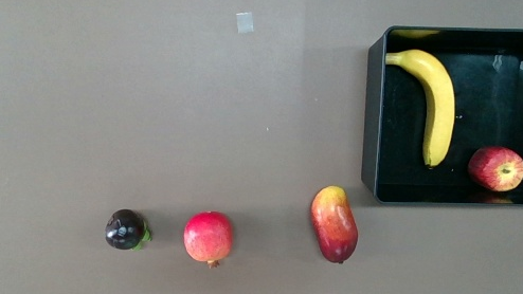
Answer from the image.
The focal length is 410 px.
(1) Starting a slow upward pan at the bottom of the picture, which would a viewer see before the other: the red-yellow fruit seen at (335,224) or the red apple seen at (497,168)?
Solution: the red-yellow fruit
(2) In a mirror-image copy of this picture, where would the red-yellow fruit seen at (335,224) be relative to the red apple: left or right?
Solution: right
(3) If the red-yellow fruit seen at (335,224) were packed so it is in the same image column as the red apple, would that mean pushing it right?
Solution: yes
